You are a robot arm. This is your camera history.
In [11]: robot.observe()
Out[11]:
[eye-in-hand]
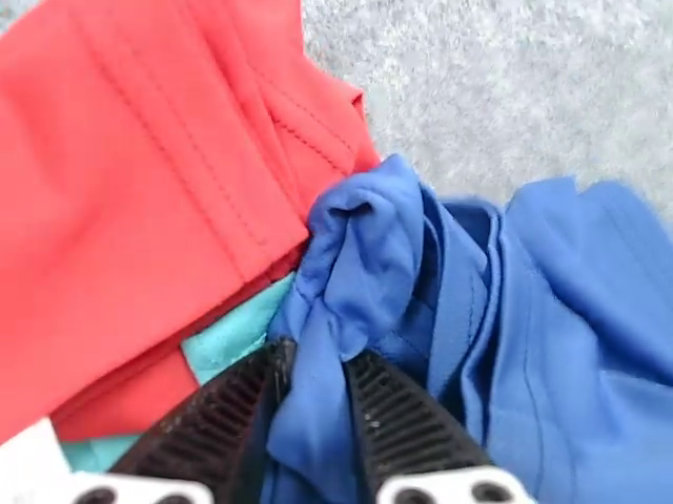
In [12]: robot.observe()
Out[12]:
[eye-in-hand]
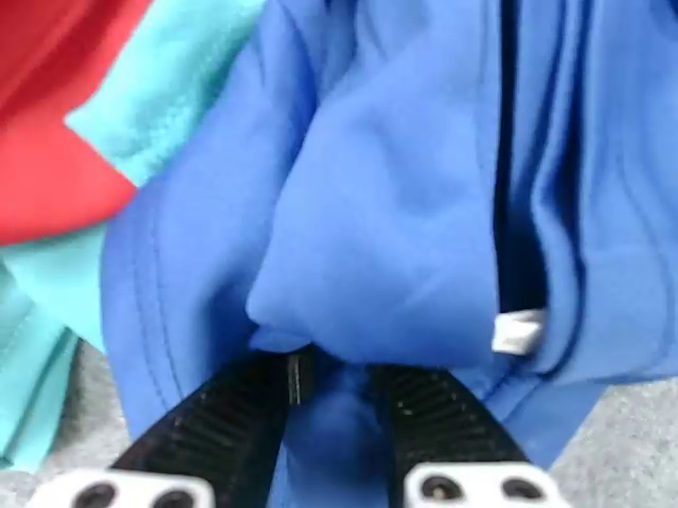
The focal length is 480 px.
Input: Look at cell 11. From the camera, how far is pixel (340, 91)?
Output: Approximately 15.7 centimetres.
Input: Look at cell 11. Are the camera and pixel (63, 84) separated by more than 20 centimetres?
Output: No.
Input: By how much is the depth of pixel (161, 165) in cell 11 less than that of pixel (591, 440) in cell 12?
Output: 2.8 centimetres.
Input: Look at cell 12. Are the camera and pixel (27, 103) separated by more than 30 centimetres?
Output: No.
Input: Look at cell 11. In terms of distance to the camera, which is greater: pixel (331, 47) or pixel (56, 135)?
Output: Pixel (331, 47).
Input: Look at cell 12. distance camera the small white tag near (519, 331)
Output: Approximately 11.7 centimetres.
